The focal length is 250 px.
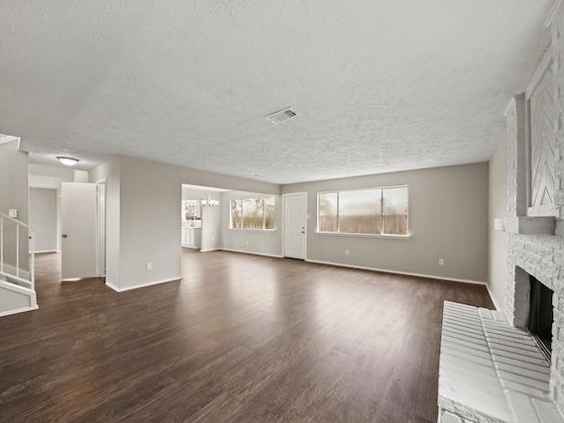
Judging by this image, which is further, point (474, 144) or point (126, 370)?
point (474, 144)

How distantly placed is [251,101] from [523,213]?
250 cm

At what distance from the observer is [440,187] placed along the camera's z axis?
5.26 meters

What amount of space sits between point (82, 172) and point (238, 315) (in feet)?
20.3

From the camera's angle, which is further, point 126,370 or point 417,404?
point 126,370

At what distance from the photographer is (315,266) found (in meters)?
6.57

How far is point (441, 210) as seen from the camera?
5256 mm

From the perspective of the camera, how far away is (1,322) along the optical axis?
9.97ft

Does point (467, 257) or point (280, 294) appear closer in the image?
point (280, 294)

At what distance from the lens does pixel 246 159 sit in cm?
462

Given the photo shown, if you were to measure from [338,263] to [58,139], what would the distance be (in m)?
6.28

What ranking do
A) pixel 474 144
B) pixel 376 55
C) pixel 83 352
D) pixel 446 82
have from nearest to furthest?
pixel 376 55, pixel 446 82, pixel 83 352, pixel 474 144

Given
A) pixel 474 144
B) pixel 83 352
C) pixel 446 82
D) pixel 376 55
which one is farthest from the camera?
pixel 474 144

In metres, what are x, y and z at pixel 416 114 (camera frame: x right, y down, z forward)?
(1.42, -1.02, 2.59)

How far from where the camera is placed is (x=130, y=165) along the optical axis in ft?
14.6

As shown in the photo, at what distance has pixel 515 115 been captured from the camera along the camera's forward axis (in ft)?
7.01

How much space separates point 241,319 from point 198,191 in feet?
24.2

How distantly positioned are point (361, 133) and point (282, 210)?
5.09m

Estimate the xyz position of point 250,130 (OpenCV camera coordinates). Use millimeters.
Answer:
(-395, -1012, 3062)

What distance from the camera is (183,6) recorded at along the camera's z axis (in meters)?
1.26

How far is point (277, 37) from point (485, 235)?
5350 mm

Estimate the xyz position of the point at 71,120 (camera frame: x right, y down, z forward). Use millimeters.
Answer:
(-2394, -1038, 2797)

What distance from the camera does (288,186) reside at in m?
7.88
